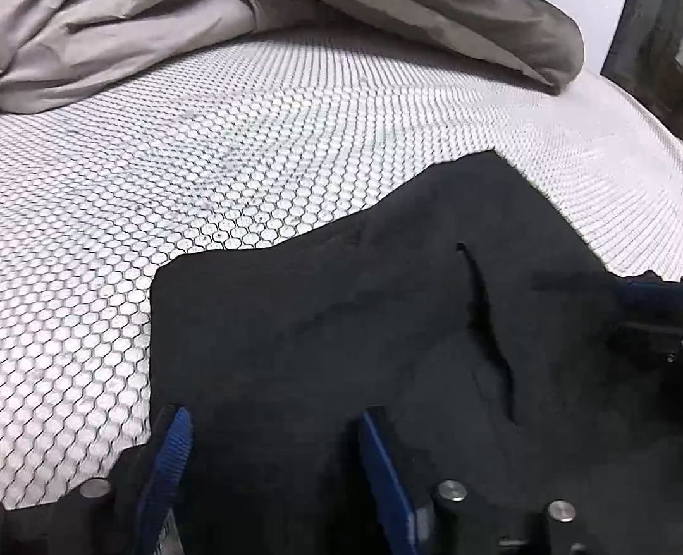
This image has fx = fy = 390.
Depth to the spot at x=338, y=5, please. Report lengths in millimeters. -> 498mm
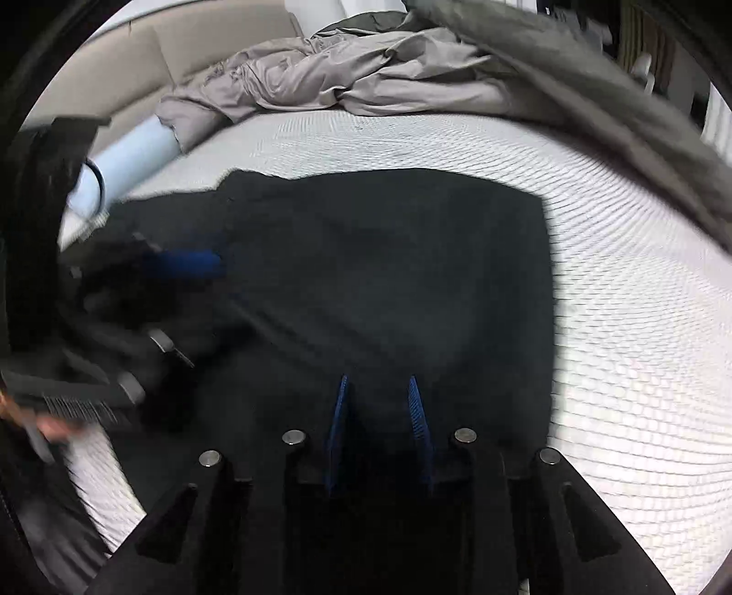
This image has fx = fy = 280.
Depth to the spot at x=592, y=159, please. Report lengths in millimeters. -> 287mm
